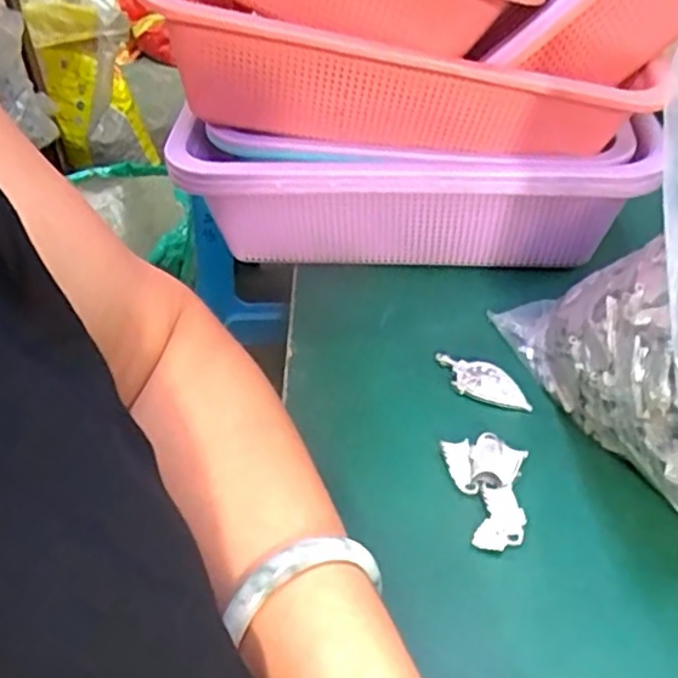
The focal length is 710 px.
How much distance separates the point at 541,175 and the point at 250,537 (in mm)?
264

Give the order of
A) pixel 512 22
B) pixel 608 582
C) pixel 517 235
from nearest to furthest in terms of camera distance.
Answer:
1. pixel 608 582
2. pixel 512 22
3. pixel 517 235

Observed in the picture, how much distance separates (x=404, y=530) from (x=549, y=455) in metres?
0.087

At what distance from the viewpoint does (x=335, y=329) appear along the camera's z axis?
44.1 centimetres

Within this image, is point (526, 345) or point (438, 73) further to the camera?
point (526, 345)

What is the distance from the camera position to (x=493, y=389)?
1.291 ft

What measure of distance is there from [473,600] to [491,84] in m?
0.258

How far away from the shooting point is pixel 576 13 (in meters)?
0.373

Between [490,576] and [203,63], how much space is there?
12.09 inches

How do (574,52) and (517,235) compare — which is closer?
(574,52)

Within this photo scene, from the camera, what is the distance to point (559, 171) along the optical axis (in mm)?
402

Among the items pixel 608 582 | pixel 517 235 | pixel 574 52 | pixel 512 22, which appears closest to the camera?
pixel 608 582

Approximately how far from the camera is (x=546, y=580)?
1.023 ft

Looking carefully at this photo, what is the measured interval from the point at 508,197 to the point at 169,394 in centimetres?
23.2

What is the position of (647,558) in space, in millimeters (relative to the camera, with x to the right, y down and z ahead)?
(137, 98, 316)

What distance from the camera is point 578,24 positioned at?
374 millimetres

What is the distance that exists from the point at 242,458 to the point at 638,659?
179 mm

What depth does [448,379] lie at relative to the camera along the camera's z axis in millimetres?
403

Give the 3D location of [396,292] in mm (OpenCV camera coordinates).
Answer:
(38, -31, 468)

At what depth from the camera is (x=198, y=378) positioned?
0.971 feet

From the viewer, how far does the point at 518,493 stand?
0.344 metres

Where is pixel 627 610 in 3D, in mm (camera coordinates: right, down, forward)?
(122, 115, 300)
